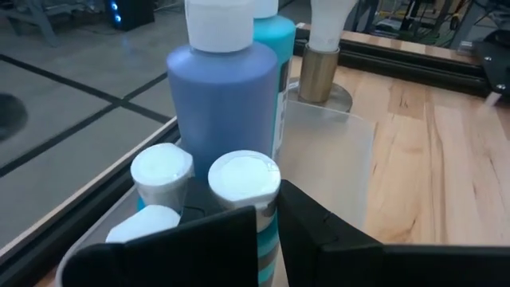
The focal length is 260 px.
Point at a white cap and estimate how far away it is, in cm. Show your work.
Location: (218, 18)
Edges: (187, 26), (253, 26)
Size in the image = 253 - 187 = 66 px
True size ~ 2.5 cm
Distance from the camera = focal length * true size / size in the image = 260 * 2.5 / 66 = 9.8 cm
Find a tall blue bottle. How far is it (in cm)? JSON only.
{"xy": [221, 67], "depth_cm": 9.9}
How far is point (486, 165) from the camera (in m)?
0.260
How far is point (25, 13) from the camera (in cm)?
241.3
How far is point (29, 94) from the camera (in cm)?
187.4
